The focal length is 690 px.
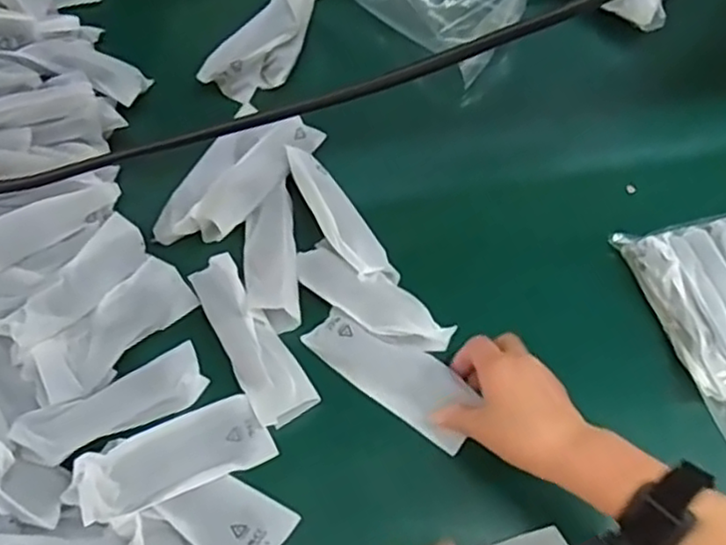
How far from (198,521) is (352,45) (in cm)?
52.5

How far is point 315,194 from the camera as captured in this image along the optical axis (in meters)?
0.616

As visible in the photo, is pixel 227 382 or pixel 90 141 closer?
pixel 227 382

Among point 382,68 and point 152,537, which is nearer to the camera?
point 152,537

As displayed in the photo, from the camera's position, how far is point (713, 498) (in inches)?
15.60

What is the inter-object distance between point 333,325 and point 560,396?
0.192 m

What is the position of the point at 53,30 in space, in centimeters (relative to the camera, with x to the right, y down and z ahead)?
(-31.1, -24.3, 69.5)

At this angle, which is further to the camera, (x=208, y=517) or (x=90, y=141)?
(x=90, y=141)

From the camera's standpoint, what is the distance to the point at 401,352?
562 mm

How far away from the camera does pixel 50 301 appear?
1.732 ft

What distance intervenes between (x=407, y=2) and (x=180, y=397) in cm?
44.5

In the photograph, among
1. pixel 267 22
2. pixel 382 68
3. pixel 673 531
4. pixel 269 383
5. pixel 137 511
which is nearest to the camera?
pixel 673 531

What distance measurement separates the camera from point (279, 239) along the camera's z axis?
606 millimetres

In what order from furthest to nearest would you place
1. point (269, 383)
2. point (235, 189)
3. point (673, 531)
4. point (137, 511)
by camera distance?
point (235, 189), point (269, 383), point (137, 511), point (673, 531)

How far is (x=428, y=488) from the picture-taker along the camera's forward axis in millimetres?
651

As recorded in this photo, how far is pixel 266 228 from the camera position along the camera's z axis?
615 millimetres

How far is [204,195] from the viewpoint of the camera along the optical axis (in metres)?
0.610

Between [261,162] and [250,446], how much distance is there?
9.95 inches

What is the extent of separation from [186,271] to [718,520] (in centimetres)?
44.4

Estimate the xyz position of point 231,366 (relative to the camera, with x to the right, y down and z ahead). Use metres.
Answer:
(-0.109, 0.078, 0.571)

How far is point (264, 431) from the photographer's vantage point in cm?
54.1

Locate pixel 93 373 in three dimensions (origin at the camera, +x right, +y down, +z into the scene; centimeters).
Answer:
(-21.4, 8.0, 54.6)

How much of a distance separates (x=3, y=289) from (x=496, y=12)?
0.536 meters
